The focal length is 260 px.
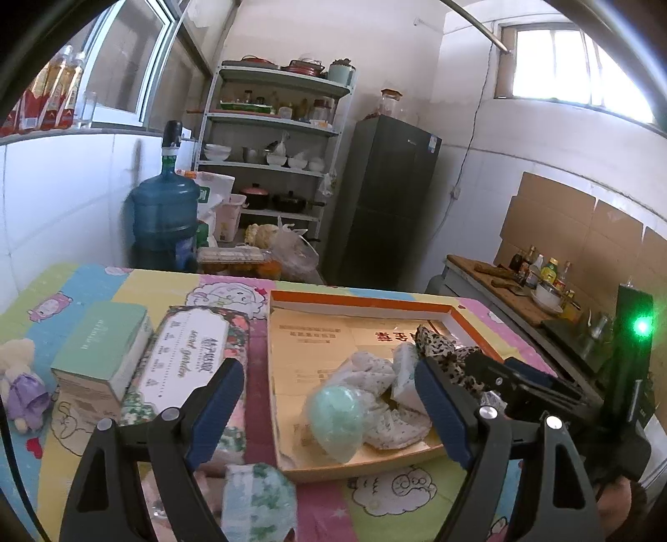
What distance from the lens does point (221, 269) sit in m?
0.88

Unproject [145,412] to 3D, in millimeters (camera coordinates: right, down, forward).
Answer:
(-110, 71, 109)

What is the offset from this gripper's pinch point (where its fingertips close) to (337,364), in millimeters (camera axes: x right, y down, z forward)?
(7, 44, 137)

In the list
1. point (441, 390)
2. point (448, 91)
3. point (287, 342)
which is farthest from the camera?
point (448, 91)

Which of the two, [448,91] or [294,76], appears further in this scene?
[448,91]

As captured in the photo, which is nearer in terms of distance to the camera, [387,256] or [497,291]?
[497,291]

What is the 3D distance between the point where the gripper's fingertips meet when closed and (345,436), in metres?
0.07

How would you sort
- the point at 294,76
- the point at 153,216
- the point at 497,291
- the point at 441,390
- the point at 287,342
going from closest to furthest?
the point at 441,390 → the point at 287,342 → the point at 153,216 → the point at 497,291 → the point at 294,76

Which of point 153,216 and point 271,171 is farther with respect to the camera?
point 271,171

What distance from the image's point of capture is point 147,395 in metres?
0.12

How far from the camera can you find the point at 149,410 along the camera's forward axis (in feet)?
0.36

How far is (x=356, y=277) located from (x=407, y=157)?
1.03 metres

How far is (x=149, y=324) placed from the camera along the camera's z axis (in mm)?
174

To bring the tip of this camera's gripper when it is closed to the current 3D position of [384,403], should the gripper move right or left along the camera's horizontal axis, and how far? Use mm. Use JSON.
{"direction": "right", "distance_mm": 50}

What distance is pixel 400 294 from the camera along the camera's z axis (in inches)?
18.86

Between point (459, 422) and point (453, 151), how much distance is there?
2237 mm

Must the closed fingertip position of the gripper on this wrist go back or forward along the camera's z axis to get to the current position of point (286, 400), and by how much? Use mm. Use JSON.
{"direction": "forward", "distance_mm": 81}

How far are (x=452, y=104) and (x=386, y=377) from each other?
244.4 cm

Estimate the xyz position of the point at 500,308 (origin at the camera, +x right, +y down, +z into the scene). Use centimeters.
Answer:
(65.8, 6.8, 83.7)

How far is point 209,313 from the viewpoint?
206 mm

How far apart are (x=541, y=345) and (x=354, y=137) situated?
1.98 m

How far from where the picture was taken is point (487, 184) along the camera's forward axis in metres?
1.44

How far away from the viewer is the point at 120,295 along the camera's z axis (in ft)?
0.88

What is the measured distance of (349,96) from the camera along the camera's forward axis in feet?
4.86

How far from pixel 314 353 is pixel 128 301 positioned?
0.859ft

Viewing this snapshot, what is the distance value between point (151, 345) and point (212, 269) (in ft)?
2.52

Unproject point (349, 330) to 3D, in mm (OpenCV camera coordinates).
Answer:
(24, 51, 329)
